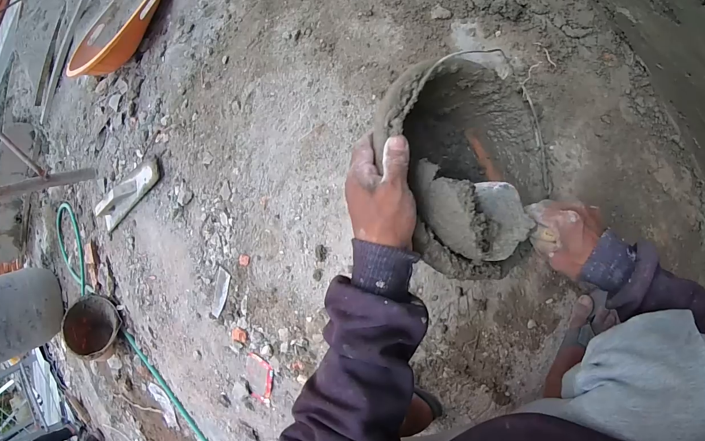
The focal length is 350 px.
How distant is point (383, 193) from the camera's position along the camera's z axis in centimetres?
28.6

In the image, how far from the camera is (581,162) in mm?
458

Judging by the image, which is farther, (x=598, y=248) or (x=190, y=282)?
(x=190, y=282)

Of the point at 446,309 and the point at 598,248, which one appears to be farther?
the point at 446,309

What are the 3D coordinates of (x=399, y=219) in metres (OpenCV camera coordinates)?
(0.038, -0.001, 0.280)

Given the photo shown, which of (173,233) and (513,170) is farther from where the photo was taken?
(173,233)

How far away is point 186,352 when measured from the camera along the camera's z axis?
84.5 cm

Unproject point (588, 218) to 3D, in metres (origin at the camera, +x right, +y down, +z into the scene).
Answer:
(0.236, -0.011, 0.297)

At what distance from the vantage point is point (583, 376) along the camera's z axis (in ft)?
0.714

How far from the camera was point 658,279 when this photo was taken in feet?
0.799

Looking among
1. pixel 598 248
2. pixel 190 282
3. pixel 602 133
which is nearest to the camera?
pixel 598 248

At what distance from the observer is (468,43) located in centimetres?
50.5

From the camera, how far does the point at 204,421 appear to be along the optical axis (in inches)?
34.45

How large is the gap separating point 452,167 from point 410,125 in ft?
0.285

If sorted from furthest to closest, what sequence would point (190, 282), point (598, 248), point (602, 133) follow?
point (190, 282) > point (602, 133) > point (598, 248)

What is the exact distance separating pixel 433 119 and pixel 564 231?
0.242 m

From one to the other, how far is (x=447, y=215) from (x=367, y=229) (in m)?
0.078

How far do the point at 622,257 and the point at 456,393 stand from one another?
401mm

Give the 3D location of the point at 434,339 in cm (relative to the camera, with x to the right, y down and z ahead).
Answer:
(13.6, 19.8, 55.4)

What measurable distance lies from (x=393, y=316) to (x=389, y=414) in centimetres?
9.5

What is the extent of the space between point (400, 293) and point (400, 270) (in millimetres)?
23

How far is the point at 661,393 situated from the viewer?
13.8 centimetres

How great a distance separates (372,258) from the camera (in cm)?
28.3
